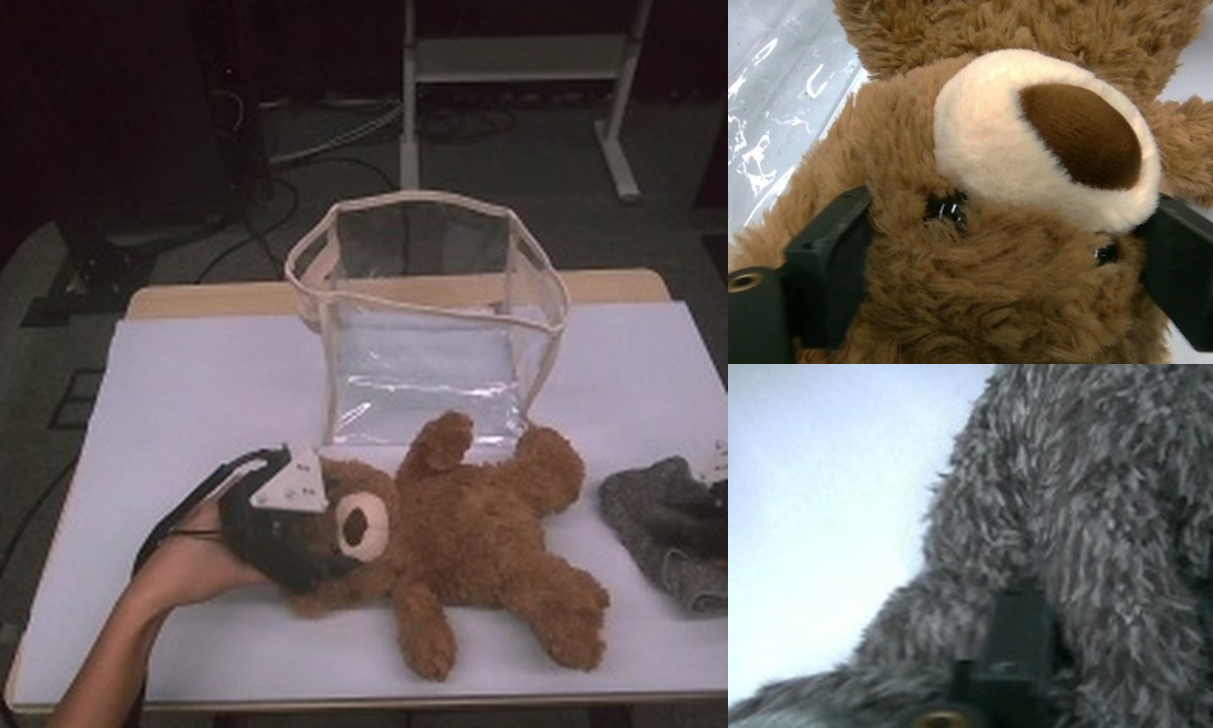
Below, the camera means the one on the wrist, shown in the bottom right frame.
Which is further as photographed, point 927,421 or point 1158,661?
point 927,421

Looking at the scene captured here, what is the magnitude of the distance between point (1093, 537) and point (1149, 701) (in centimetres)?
2.6

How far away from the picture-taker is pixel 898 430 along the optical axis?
0.525ft

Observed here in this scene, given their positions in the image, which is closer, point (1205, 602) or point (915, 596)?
point (1205, 602)

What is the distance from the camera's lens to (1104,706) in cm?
8.0

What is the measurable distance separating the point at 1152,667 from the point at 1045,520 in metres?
0.030

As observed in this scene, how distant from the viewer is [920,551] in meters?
0.144

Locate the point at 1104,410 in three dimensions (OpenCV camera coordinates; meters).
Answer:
(0.022, -0.022, 0.099)

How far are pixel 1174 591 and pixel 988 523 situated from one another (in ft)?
0.118

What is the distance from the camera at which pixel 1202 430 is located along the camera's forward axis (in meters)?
0.099

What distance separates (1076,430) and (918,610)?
4.2cm

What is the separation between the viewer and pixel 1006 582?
10.2 cm

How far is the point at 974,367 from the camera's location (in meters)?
0.163

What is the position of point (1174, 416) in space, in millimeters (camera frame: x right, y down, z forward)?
(33, -21, 98)

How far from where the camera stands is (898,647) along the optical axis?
4.23 inches

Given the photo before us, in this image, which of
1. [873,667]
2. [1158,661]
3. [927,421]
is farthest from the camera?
[927,421]

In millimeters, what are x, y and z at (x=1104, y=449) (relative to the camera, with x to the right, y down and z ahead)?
(21, -15, 96)

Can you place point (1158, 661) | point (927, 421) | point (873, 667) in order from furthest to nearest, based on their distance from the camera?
point (927, 421) > point (873, 667) > point (1158, 661)

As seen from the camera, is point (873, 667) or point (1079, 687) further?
point (873, 667)

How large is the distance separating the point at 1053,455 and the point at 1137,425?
0.047 ft

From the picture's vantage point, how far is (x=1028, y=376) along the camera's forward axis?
0.380 ft

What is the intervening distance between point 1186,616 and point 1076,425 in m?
0.037

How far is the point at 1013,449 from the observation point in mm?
111
